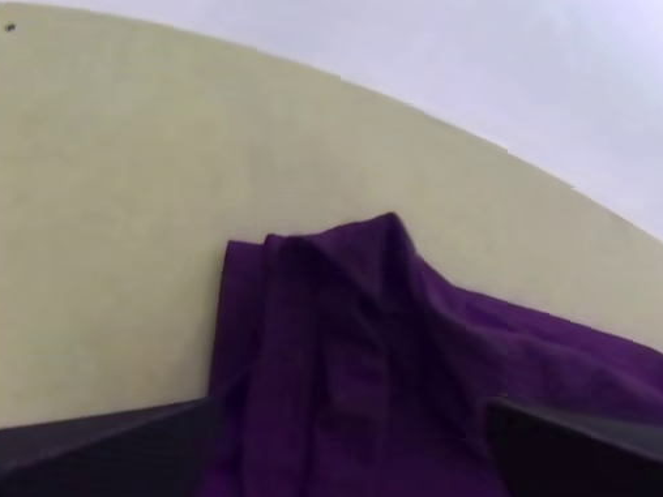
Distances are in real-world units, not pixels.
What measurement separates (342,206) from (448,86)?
27.0 centimetres

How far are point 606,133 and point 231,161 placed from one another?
0.477 m

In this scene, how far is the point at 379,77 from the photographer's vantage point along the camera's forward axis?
441mm

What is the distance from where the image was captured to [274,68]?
0.903 ft

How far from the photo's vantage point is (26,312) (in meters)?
0.160

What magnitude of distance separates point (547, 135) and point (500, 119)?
0.233ft

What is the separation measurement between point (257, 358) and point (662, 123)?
563 mm

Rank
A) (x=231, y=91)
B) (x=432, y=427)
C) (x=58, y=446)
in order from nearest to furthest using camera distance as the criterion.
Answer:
(x=58, y=446), (x=432, y=427), (x=231, y=91)

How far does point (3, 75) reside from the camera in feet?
0.627

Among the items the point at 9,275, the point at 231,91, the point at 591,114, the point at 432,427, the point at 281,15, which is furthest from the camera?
the point at 591,114

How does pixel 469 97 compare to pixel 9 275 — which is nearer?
pixel 9 275

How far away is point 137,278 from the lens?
0.619 feet

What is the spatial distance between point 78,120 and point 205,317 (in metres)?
0.125

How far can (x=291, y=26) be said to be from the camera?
38.6cm

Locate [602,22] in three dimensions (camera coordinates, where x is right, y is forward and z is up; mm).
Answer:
(259, 344, 231)

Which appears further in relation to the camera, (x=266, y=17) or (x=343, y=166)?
(x=266, y=17)

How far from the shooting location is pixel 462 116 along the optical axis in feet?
1.584

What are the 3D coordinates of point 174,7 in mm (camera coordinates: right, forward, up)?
(-146, 357, 227)

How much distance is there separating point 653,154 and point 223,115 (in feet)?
1.856

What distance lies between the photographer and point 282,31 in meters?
0.390

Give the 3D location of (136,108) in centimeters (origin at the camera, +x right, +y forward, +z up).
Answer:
(-10.5, 22.1, 7.8)

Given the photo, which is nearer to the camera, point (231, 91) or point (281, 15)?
point (231, 91)

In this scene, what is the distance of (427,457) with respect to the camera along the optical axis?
0.625 ft
